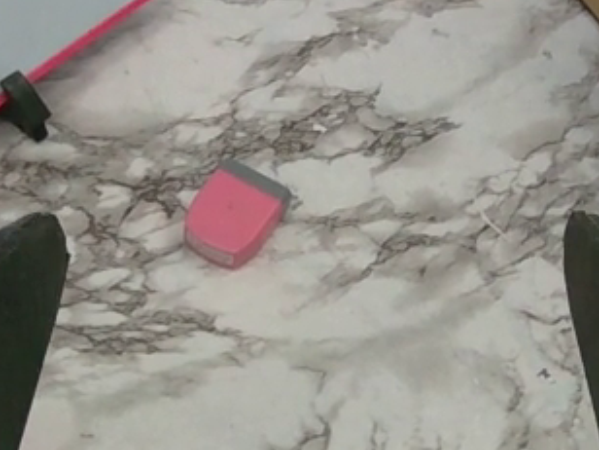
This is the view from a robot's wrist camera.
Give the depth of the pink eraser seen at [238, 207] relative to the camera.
452 millimeters
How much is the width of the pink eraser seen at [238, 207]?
44 millimeters
